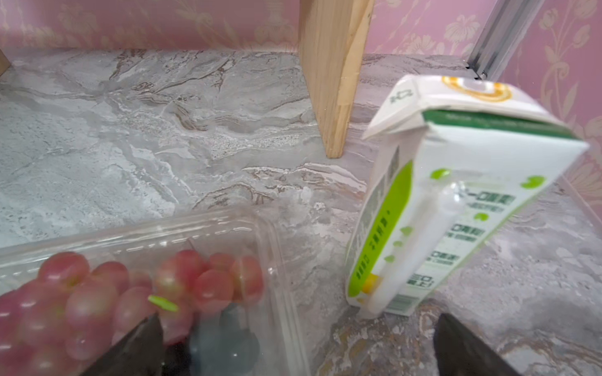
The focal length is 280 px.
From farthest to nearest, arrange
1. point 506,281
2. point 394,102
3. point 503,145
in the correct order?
point 506,281 → point 394,102 → point 503,145

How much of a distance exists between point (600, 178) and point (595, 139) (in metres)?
0.048

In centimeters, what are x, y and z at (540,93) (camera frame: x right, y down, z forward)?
(31.1, -11.6, 36.3)

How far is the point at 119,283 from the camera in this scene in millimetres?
126

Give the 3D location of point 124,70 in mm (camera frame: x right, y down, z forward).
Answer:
(-228, -141, 343)

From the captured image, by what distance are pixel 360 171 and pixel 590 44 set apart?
29.5 cm

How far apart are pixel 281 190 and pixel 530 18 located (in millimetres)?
414

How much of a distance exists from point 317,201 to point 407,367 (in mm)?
121

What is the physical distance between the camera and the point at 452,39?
1.370 ft

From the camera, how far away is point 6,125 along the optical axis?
271 millimetres

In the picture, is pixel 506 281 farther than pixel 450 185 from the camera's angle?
Yes

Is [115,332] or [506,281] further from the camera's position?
[506,281]

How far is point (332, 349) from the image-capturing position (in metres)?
0.173

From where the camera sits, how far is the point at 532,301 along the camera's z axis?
7.81 inches

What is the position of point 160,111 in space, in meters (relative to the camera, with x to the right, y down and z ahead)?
(-0.155, -0.079, 0.298)

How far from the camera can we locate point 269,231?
218mm

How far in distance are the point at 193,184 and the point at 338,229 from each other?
130 millimetres

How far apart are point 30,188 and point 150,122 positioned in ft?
0.367

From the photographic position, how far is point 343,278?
0.199 m

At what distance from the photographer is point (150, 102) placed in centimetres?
30.8

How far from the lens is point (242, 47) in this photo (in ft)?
1.312

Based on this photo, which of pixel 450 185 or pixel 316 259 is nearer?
pixel 450 185

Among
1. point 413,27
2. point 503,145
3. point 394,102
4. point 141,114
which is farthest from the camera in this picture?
point 413,27
